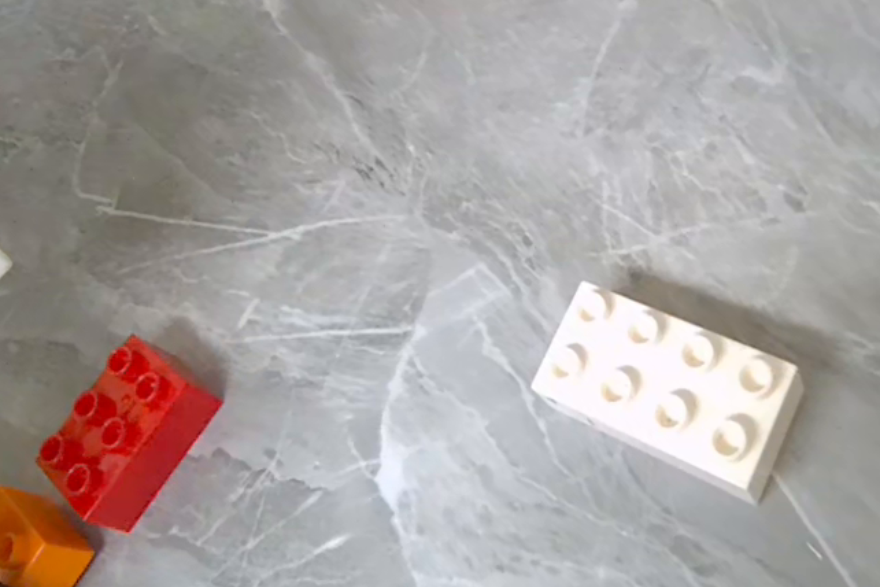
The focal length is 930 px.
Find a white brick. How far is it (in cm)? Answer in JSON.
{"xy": [697, 398], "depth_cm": 23.4}
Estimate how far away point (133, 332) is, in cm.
33.1
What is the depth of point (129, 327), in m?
0.33
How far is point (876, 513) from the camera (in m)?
0.23
